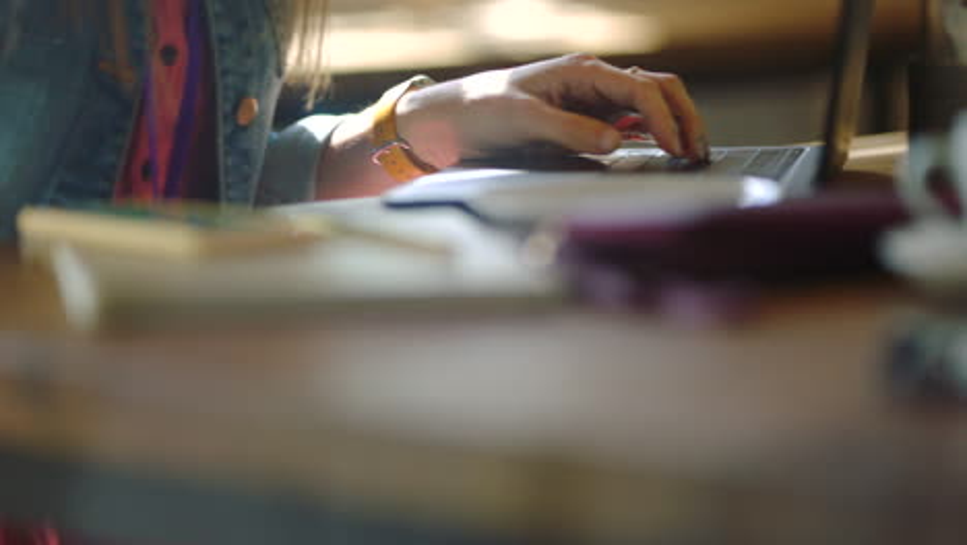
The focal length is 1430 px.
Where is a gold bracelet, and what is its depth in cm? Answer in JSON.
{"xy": [391, 139], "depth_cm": 91.9}
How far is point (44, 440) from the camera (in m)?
0.450
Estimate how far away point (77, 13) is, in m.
0.876
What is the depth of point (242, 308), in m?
0.484
